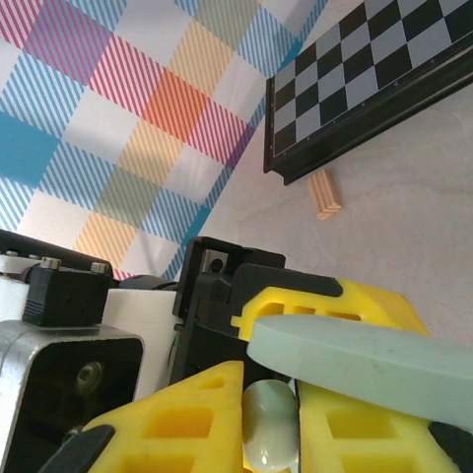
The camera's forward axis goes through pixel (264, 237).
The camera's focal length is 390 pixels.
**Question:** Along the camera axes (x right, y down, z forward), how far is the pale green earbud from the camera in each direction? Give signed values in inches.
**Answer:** (0.1, 1.8, 3.5)

